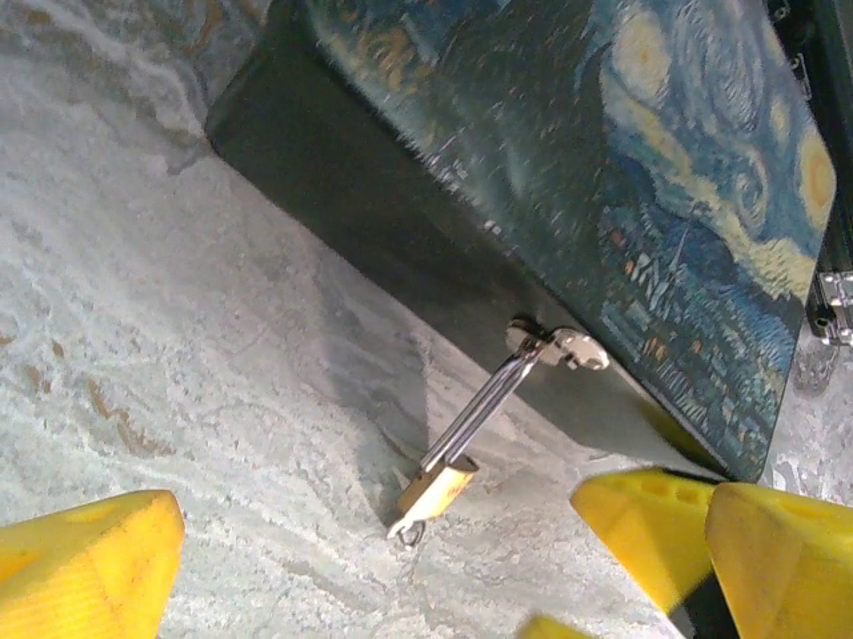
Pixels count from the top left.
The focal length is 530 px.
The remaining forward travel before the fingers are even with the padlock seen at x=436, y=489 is 88 mm.
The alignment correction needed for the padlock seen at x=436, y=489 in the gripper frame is 1 mm to the left and 77 mm down.
